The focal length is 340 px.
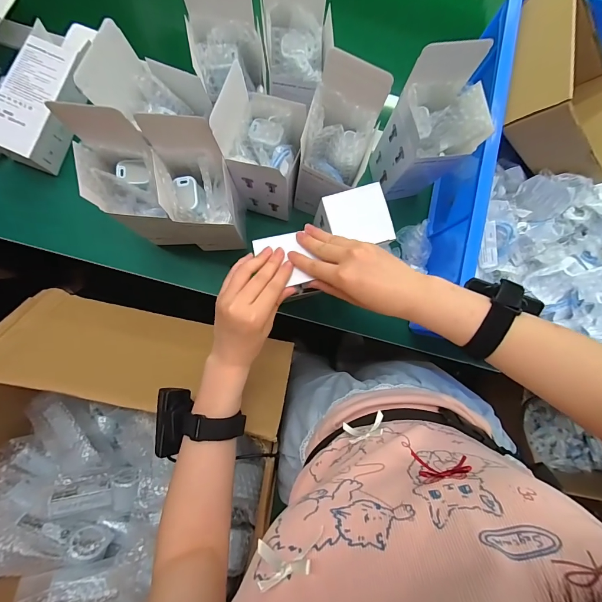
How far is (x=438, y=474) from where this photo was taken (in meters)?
0.231

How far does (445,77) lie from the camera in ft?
1.184

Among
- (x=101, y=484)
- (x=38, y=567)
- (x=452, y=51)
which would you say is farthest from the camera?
(x=101, y=484)

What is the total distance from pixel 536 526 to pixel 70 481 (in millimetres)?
727

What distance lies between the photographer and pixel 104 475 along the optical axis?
63.2 centimetres

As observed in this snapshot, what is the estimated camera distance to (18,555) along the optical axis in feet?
1.780

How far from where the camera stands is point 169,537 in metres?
0.310

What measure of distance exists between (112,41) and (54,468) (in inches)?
28.88

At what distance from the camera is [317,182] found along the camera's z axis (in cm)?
41.7

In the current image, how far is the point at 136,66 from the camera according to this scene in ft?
1.153

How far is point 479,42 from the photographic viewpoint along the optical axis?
326 millimetres

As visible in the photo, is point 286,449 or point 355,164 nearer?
point 355,164

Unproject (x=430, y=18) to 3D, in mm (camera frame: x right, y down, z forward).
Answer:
(287, -626, 743)

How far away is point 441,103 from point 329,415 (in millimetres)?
400

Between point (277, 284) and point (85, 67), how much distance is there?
0.844ft

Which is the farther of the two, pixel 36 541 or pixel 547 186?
pixel 36 541

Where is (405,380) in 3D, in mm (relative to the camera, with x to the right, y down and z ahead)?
(136, 104, 438)

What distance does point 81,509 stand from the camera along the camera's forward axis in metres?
0.607

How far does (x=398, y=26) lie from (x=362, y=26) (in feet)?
0.282

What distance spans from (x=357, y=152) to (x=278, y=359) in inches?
12.56

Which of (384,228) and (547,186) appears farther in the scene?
(547,186)

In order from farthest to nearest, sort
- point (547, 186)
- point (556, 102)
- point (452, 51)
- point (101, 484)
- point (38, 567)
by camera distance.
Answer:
point (101, 484)
point (38, 567)
point (547, 186)
point (556, 102)
point (452, 51)

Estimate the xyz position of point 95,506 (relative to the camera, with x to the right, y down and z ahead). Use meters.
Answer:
(-0.378, 0.377, 0.617)
